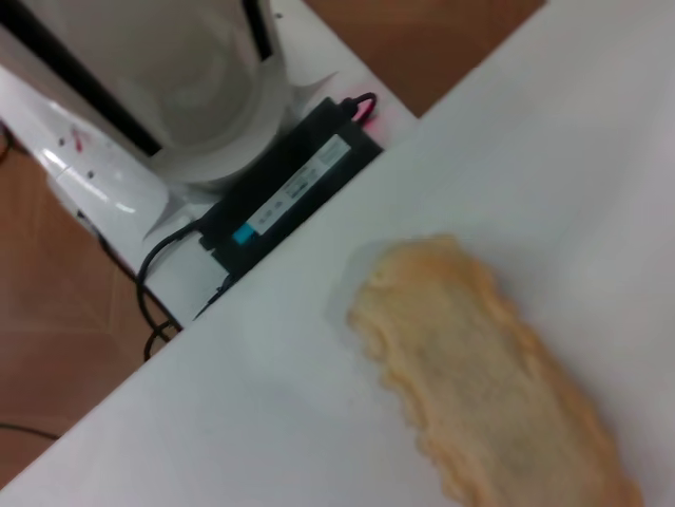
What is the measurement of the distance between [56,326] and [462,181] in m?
1.027

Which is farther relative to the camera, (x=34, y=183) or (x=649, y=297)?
(x=34, y=183)

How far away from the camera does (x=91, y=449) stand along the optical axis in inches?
10.97

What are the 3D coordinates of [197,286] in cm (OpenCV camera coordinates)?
(-18.2, 3.9, 79.2)

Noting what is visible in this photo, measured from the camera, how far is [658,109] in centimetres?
28.9

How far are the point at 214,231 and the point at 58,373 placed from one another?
22.49 inches

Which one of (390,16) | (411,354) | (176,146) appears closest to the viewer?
(411,354)

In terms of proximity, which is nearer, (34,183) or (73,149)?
(73,149)

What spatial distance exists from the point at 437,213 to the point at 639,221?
87 mm

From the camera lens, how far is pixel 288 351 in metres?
0.279

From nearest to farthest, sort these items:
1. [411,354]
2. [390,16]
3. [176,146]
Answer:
[411,354] → [176,146] → [390,16]

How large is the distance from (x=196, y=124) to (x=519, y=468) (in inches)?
20.42

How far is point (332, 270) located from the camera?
0.932ft

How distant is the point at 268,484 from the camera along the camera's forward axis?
0.271 meters

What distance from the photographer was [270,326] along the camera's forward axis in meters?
0.282

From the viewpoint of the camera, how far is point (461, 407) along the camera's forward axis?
0.764 feet

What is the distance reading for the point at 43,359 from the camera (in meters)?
1.125

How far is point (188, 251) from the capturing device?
2.605ft

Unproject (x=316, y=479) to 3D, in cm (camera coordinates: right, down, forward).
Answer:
(-1.2, 9.4, 26.9)

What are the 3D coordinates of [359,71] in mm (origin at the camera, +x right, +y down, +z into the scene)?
(18, -232, 808)

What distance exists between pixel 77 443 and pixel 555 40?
280 millimetres

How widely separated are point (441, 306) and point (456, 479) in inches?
2.44
